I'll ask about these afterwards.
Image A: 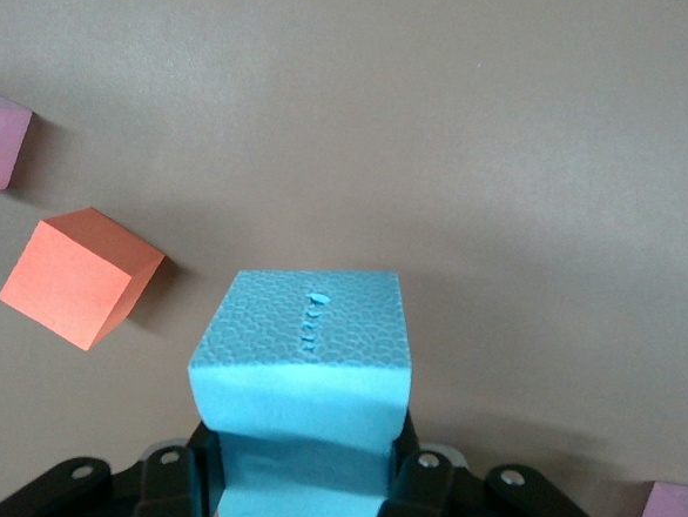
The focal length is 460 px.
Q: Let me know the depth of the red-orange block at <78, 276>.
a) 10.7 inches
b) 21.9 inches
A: a
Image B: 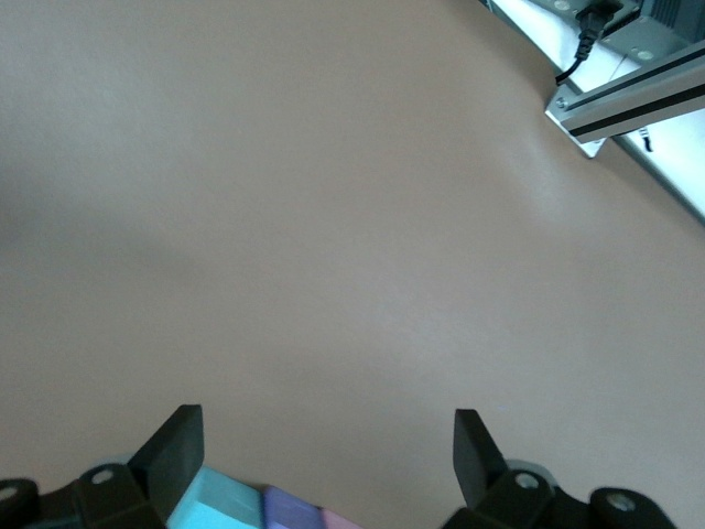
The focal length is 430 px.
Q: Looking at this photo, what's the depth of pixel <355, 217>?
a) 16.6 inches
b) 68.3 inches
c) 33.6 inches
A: a
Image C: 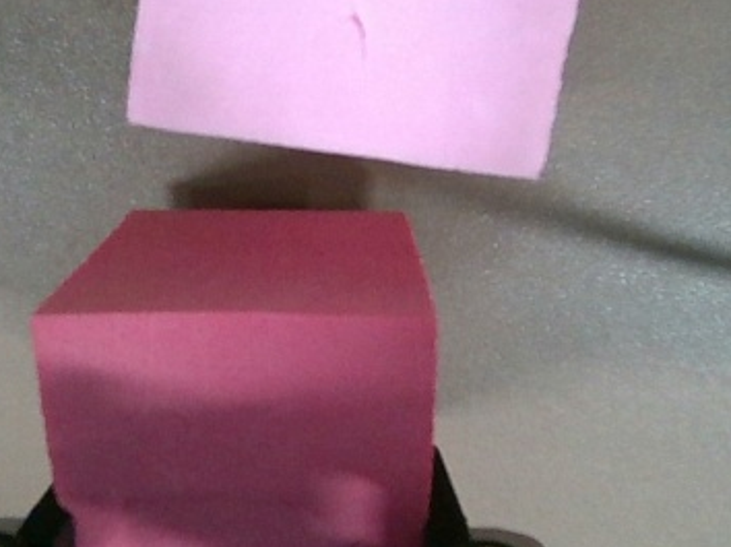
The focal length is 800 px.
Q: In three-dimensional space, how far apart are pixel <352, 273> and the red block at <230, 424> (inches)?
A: 1.3 inches
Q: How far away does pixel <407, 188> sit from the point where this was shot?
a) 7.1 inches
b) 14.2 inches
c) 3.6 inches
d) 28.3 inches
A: a
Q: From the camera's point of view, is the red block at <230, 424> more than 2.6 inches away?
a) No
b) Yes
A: b
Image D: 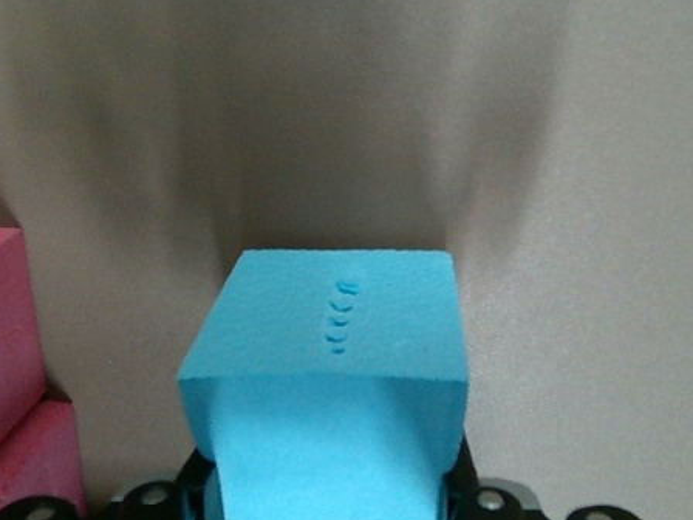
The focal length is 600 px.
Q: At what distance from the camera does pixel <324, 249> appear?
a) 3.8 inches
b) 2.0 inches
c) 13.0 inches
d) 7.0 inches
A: d
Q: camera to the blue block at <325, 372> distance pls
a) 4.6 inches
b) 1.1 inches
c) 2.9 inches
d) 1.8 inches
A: a
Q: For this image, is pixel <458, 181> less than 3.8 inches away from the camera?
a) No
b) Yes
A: a
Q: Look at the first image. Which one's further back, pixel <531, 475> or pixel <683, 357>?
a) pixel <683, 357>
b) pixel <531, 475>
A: a
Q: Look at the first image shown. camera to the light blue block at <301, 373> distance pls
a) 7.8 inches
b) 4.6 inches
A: b
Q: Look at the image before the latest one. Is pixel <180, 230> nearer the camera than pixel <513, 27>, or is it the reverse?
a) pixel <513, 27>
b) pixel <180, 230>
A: a
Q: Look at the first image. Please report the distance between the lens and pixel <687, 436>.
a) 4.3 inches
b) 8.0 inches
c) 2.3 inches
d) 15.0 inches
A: d
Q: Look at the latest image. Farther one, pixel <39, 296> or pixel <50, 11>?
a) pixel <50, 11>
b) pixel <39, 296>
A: b
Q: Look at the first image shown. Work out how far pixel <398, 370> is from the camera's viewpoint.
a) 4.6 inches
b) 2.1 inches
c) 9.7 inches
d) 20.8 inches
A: a
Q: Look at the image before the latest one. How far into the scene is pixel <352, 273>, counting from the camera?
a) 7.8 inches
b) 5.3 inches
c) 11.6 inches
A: b
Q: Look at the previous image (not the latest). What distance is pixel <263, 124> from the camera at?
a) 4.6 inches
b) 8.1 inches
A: a
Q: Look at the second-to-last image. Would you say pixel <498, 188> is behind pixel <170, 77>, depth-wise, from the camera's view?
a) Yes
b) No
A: a
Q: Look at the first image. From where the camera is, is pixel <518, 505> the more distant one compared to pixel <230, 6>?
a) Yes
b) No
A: b
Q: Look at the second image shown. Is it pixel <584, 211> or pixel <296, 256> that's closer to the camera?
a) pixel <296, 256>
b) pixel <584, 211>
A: a
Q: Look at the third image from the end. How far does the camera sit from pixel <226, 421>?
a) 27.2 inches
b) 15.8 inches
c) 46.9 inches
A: b
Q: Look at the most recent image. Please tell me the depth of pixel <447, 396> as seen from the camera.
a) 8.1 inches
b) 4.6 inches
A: b
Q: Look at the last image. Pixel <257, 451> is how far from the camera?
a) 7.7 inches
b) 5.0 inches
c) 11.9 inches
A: b
